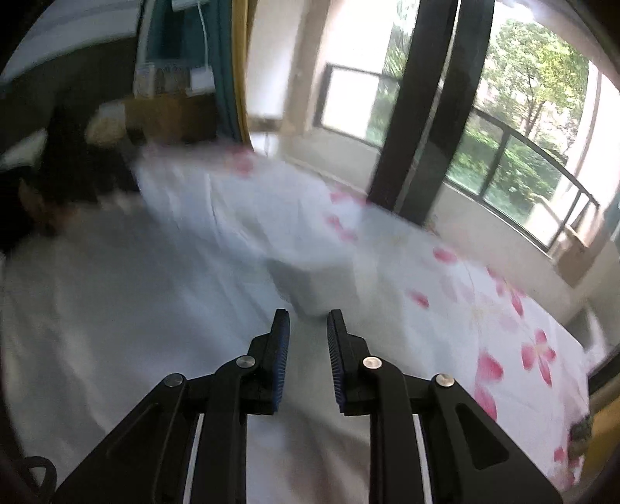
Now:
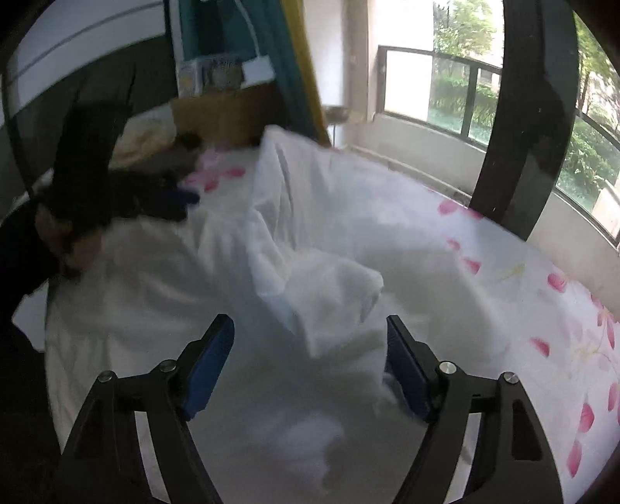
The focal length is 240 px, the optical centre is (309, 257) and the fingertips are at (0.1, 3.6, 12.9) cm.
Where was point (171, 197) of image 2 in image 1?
[129, 176]
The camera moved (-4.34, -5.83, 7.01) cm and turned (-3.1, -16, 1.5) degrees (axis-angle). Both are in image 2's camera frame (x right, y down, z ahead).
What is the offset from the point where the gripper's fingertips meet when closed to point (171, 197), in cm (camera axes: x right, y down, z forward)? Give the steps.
In image 1: (129, 176)
Lens distortion: too large to triangulate
Depth by eye: about 19.7 cm
Right of the camera: about -13.2 cm
Down from the camera: about -5.8 cm
Offset = (right, down, depth) - fingertips = (-13.2, -5.8, 19.7) - (0.1, 3.6, 12.9) = (-13.3, -9.4, 6.8) cm
Between the fingers? no
